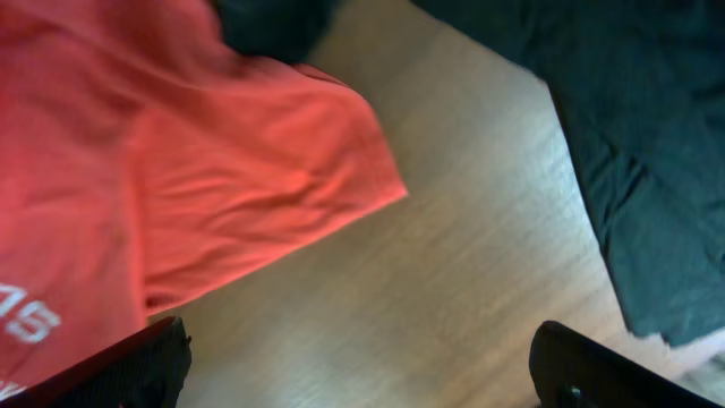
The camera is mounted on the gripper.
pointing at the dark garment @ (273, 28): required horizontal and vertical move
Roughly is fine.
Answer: 5 cm to the left, 7 cm up
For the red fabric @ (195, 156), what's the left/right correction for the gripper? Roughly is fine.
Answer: 12 cm to the left
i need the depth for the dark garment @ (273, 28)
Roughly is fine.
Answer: 22 cm
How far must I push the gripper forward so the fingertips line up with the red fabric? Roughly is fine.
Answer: 18 cm
